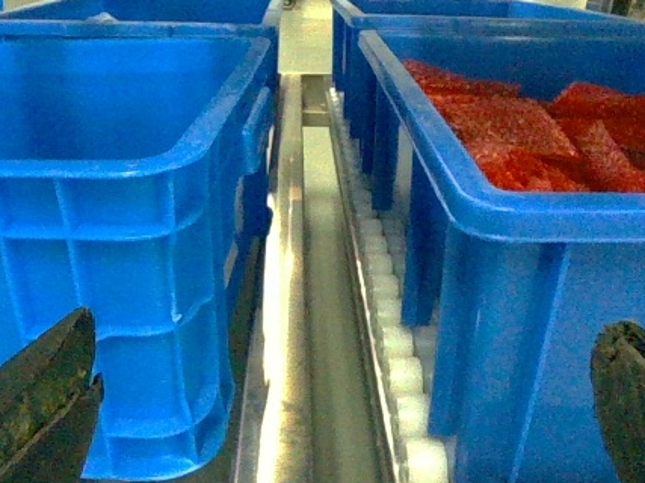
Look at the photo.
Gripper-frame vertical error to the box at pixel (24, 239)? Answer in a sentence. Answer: In the end effector's frame, the vertical correction needed to align with the box at pixel (24, 239) is 6.8 cm down.
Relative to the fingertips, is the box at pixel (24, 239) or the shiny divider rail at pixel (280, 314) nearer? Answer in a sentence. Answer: From the fingertips, the nearer of the box at pixel (24, 239) and the shiny divider rail at pixel (280, 314) is the box.
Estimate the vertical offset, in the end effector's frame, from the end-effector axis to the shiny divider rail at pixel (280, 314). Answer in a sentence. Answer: The up/down move of the end effector in its own frame that lines it up with the shiny divider rail at pixel (280, 314) is 23.8 cm down.
